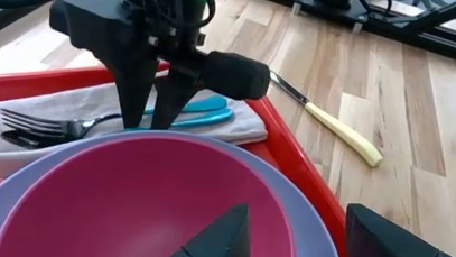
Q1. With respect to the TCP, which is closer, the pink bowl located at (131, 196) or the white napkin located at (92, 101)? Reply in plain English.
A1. My pick is the pink bowl.

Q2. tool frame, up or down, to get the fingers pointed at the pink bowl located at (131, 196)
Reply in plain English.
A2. It's down in the gripper's frame.

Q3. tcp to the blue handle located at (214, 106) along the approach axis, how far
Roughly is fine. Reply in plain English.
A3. Something like 11 in.

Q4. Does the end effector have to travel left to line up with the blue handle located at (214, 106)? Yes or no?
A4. Yes.

